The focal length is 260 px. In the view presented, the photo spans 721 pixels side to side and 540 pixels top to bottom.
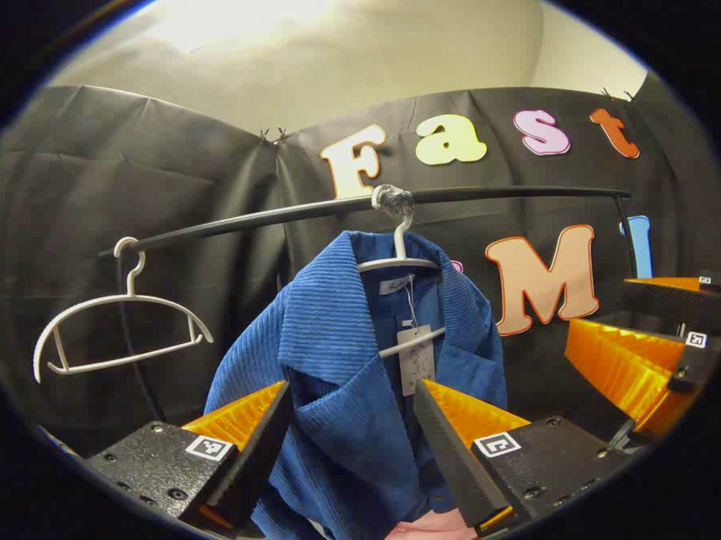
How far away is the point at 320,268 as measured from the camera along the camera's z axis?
18.4cm

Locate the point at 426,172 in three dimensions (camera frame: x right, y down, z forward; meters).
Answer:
(0.213, -0.351, 0.746)

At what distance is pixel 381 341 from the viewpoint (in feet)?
0.796

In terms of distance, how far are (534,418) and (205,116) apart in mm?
1600

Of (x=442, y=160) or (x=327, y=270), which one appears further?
(x=442, y=160)

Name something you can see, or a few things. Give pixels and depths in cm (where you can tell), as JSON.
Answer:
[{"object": "empty white hanger", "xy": [119, 330]}, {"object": "blue corduroy jacket", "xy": [336, 352], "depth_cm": 16.1}, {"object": "black rail", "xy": [497, 192], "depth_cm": 27.4}]

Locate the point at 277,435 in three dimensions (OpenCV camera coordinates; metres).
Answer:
(-0.040, 0.093, 0.097)

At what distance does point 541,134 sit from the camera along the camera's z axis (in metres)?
0.595

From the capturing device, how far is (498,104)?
654mm

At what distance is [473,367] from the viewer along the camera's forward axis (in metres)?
0.251

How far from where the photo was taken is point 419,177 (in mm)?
755

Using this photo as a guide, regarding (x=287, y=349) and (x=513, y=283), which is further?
(x=513, y=283)

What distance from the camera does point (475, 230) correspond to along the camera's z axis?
652mm

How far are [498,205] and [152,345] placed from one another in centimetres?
98.5

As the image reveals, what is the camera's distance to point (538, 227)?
0.575 meters

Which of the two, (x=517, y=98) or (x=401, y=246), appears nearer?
(x=401, y=246)

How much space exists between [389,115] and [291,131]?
23.36 inches

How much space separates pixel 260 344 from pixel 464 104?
1.041 meters
